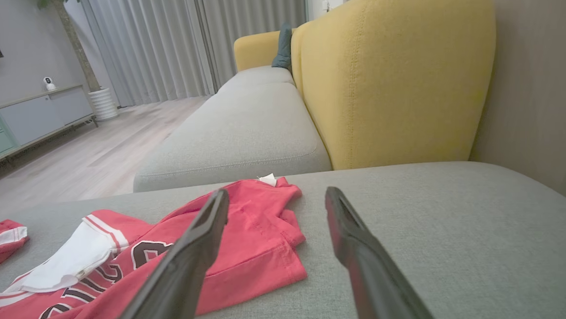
Q1. distance from the point at (x=535, y=104) to the point at (x=117, y=26)? Measure in m. Leave out the unit.
A1. 4.36

Q2. distance from the point at (x=370, y=252) to the point at (x=147, y=74)? Measure in m. Leave out the unit.
A2. 4.26

Q3. distance from the point at (x=146, y=7) to the point at (x=86, y=59)? Measure in m. Leave out the unit.
A3. 1.06

Q4. Of the point at (x=535, y=104) and the point at (x=146, y=7), which is a longer way from the camera?
A4. point at (x=146, y=7)

Q5. What is the distance between the camera and the point at (x=176, y=6)? Measure in m. Leave out the unit.
A5. 3.22

Q6. Estimate the distance from the camera to the point at (x=86, y=59). Measure in m. Leave out the unit.
A6. 2.84

Q7. Of the two, the point at (x=370, y=252) and the point at (x=117, y=26), which one is farther back?
A7. point at (x=117, y=26)

Q8. please estimate depth for the point at (x=147, y=74)
Measure in m. Leave out the unit.
A8. 3.56

